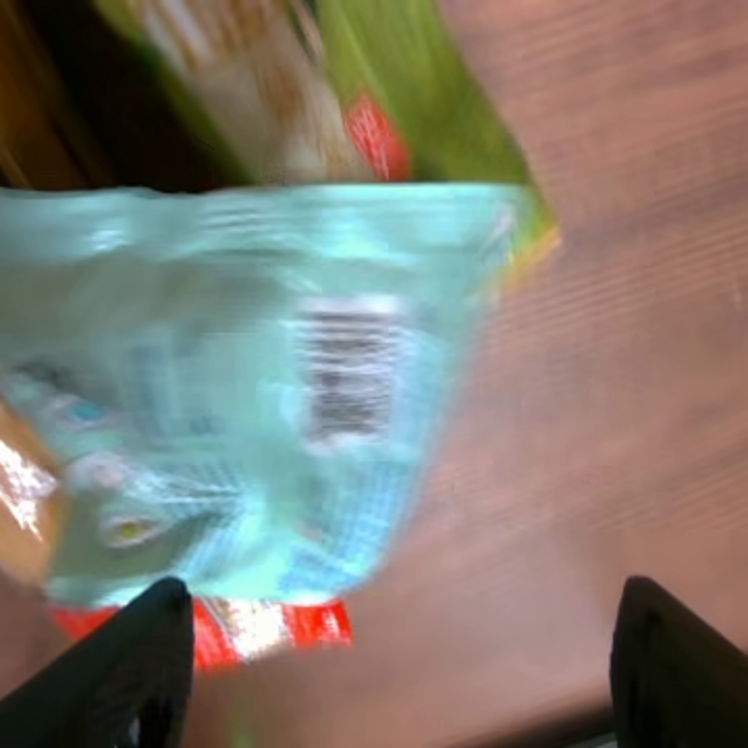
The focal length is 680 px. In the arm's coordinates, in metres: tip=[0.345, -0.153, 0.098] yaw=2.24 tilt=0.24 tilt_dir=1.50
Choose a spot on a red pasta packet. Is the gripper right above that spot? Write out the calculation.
Red pasta packet: at (244, 630)
Where the gripper would land: (353, 460)
Offset right in the picture ~ -0.032 m
Offset up in the picture ~ -0.102 m
Picture right, in the arm's axes = (cos(yaw), sin(yaw)) = (cos(2.24), sin(2.24)) = (-0.620, 0.784)
Picture up, in the arm's axes = (-sin(yaw), cos(yaw)) = (-0.784, -0.620)
Move = offset right * picture right + offset up * picture up = -0.032 * (-0.620, 0.784) + (-0.102) * (-0.784, -0.620) = (0.100, 0.038) m
Goal = tip + move = (0.345, -0.153) + (0.100, 0.038) = (0.445, -0.115) m
Distance to move = sqrt(0.100**2 + 0.038**2) = 0.107 m
Lined up (within 0.02 m)? 0.107 >= 0.02, so no
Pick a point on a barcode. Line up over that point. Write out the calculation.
Barcode: at (354, 329)
Where the gripper would land: (353, 460)
Offset right in the picture ~ 0.000 m
Offset up in the picture ~ 0.028 m
Picture right, in the arm's axes = (cos(yaw), sin(yaw)) = (cos(2.24), sin(2.24)) = (-0.620, 0.784)
Picture up, in the arm's axes = (-sin(yaw), cos(yaw)) = (-0.784, -0.620)
Move = offset right * picture right + offset up * picture up = 0.000 * (-0.620, 0.784) + 0.028 * (-0.784, -0.620) = (-0.022, -0.017) m
Goal = tip + move = (0.345, -0.153) + (-0.022, -0.017) = (0.323, -0.170) m
Distance to move = sqrt((-0.022)**2 + (-0.017)**2) = 0.028 m
Lined up before the move (within 0.02 m)? 0.028 >= 0.02, so no
